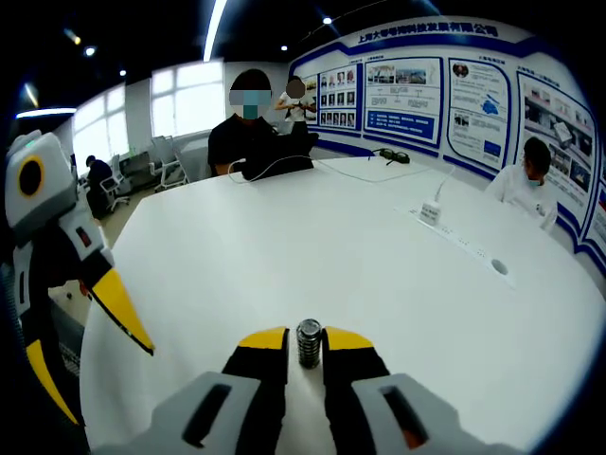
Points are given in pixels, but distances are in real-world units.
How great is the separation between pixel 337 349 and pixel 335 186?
1.455 ft

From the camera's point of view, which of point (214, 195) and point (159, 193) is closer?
point (214, 195)

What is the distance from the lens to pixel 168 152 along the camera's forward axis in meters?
1.779

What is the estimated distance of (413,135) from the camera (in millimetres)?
1853

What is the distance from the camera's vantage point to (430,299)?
0.184 metres

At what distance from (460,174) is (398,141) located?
899mm

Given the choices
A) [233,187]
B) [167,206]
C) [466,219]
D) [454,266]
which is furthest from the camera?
[233,187]

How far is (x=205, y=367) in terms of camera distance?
123 millimetres

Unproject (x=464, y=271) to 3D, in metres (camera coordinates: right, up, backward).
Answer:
(0.224, -0.053, -0.215)

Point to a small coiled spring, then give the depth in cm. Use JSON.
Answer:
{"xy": [309, 343], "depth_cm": 10.6}

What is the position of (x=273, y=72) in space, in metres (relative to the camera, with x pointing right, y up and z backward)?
(-0.795, 3.833, -3.530)

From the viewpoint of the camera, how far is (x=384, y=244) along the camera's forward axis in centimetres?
27.3

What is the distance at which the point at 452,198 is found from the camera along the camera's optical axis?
0.459 metres

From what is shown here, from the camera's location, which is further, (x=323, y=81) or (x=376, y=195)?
(x=323, y=81)

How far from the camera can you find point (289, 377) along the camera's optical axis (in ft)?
0.405

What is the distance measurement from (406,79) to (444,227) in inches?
91.79

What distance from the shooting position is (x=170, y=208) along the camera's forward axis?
15.48 inches

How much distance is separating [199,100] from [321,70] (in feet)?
8.597
